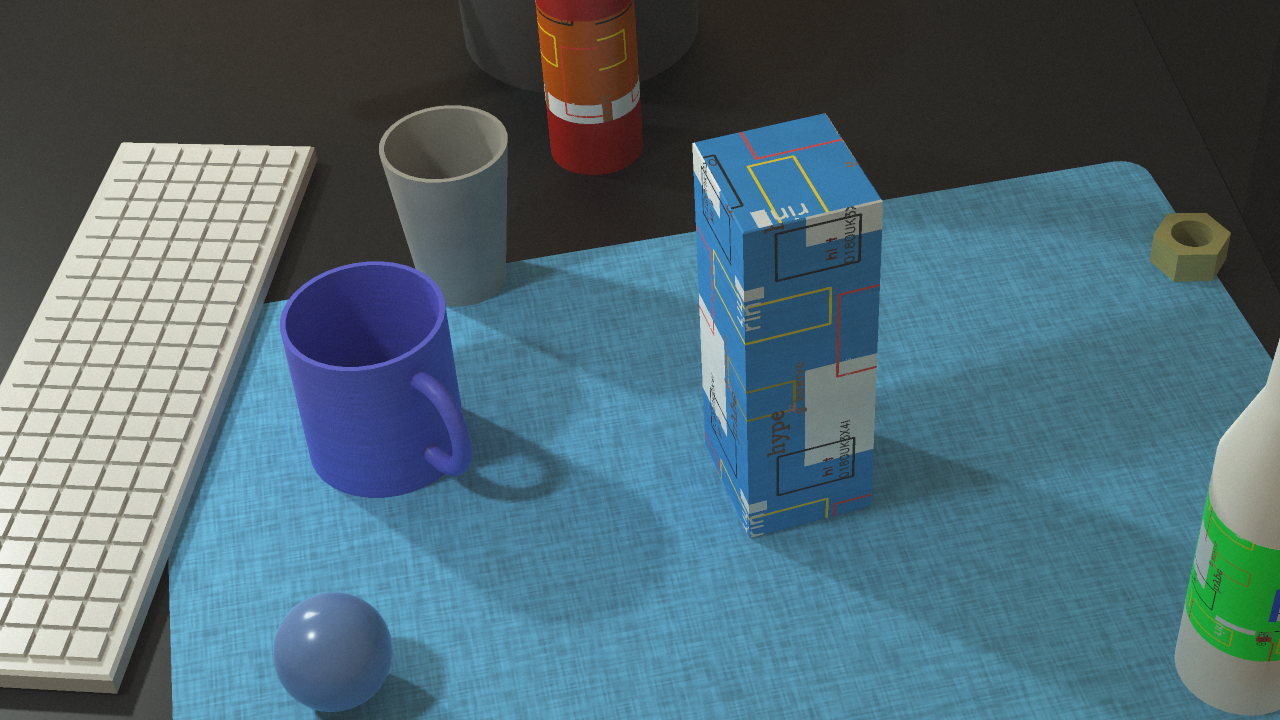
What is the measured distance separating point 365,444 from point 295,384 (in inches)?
1.89

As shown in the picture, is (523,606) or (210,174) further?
(210,174)

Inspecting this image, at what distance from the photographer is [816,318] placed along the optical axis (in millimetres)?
927

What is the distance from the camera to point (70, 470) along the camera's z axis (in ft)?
3.485

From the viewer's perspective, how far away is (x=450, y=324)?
1153mm

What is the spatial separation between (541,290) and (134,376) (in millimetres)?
240

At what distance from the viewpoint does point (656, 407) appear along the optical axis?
1.092m

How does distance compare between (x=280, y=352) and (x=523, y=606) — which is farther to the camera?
(x=280, y=352)

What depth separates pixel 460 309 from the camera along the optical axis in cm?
116.2

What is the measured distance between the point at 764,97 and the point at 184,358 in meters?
0.426

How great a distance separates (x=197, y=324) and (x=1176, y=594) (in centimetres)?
56.8

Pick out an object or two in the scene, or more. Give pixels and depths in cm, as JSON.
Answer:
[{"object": "keyboard", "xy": [128, 396], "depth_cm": 109.9}, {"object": "nut", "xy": [1190, 247], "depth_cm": 113.7}]

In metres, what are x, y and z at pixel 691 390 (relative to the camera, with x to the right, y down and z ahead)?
(0.029, 0.017, 1.100)

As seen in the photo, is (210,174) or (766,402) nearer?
(766,402)

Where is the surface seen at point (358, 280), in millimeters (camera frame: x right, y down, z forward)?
(-151, -43, 1056)

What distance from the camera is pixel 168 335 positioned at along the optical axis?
44.71 inches

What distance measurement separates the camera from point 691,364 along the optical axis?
1.116m

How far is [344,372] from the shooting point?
99.0 centimetres
